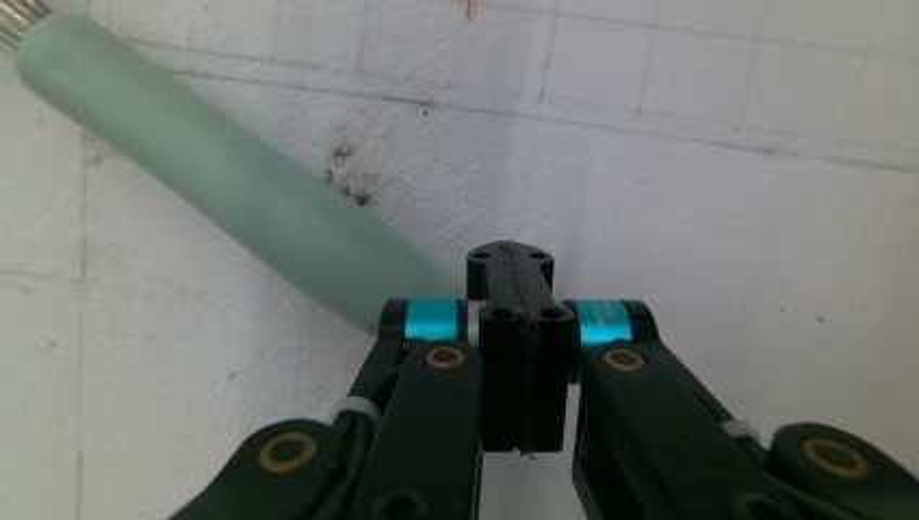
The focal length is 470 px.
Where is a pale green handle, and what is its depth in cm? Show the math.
Position in the image: (332, 250)
Endpoints: (206, 214), (258, 140)
Apparent size = √((258 - 206)² + (214 - 140)²) = 90 px
Physical size ≈ 2.3 cm
Distance = focal length · physical size / apparent size = 470 · 2.3 / 90 = 12.0 cm
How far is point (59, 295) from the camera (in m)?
0.14
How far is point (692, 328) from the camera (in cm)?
12.1
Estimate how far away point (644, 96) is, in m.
0.12
